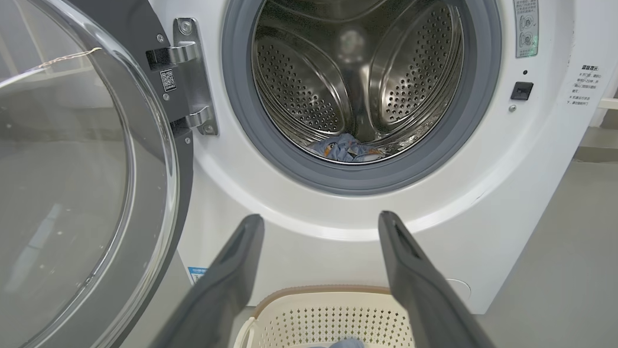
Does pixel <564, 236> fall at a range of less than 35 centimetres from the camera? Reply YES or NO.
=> NO
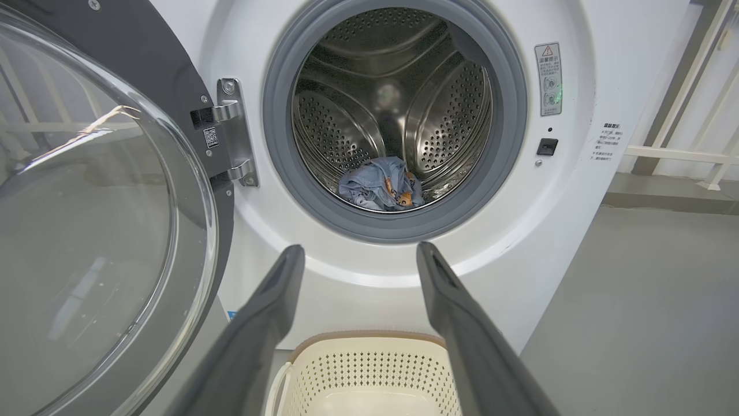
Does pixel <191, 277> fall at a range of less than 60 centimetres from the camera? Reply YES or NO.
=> YES
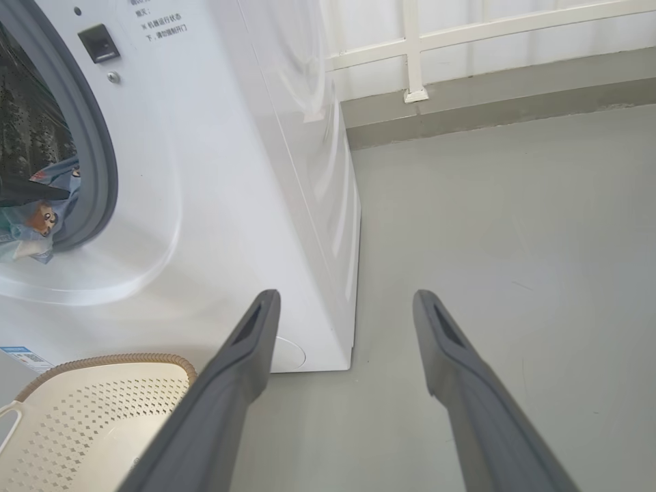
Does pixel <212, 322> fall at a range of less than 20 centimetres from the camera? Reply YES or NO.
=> NO
